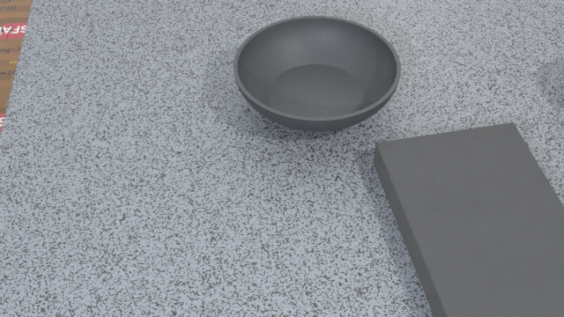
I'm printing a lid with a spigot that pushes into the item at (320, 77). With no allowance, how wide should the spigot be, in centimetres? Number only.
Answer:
16.0
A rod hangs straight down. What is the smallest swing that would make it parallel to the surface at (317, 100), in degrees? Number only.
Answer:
90
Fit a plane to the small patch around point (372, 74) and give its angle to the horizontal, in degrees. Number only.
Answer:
42
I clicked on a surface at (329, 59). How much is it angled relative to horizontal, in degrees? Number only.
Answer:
37
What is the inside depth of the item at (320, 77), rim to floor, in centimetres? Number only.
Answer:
4.0
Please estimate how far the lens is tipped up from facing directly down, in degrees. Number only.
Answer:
45
